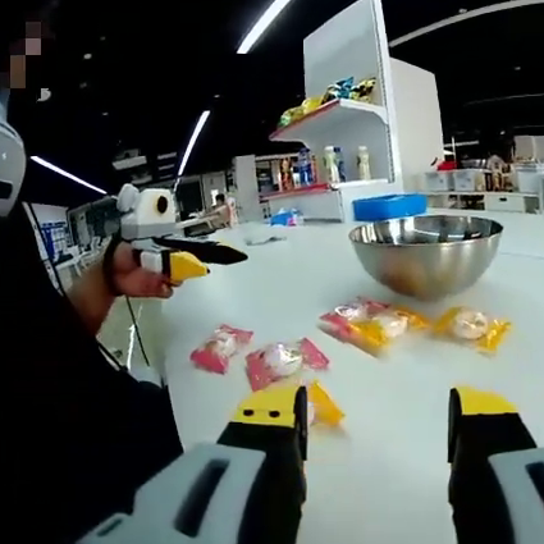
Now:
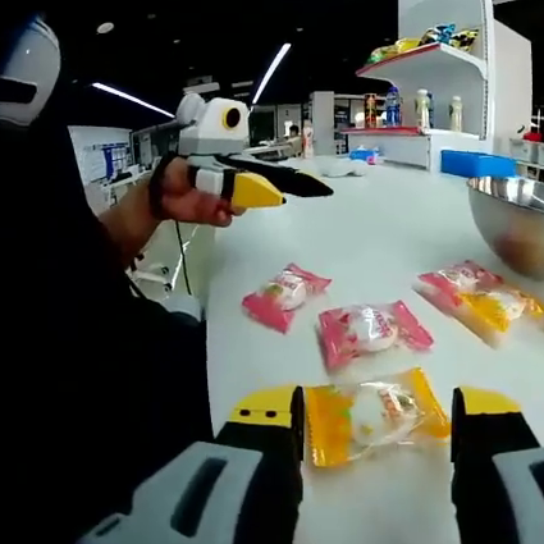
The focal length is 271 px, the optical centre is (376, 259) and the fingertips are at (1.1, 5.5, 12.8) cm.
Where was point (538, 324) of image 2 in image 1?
[424, 333]
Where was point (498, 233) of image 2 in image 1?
[379, 270]
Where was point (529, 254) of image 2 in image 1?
[408, 280]
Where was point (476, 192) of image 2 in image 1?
[355, 243]
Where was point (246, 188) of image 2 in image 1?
[179, 265]
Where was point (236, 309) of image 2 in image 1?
[187, 362]
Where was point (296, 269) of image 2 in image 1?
[226, 327]
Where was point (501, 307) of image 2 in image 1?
[382, 328]
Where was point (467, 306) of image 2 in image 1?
[357, 332]
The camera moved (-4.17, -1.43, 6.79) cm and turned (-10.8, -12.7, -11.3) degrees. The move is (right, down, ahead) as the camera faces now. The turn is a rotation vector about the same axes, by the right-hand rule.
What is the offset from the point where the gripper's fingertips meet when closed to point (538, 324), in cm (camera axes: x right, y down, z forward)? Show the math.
Same point in image 1: (424, 333)
Lens distortion: too large to triangulate
Estimated depth ≈ 19.3 cm
Right of the camera ≈ 13.5 cm
Down from the camera ≈ 5.4 cm
Offset = (right, down, depth) - fingertips = (13.5, 5.4, 19.3) - (1.1, 5.5, 12.8) = (12.4, -0.1, 6.5) cm
Between the fingers? no
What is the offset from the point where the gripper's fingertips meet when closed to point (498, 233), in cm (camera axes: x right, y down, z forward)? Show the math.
Same point in image 1: (379, 270)
Lens distortion: too large to triangulate
Estimated depth ≈ 22.8 cm
Right of the camera ≈ 11.1 cm
Down from the camera ≈ -2.4 cm
Offset = (right, down, depth) - fingertips = (11.1, -2.4, 22.8) - (1.1, 5.5, 12.8) = (10.0, -7.9, 10.0) cm
Between the fingers? no
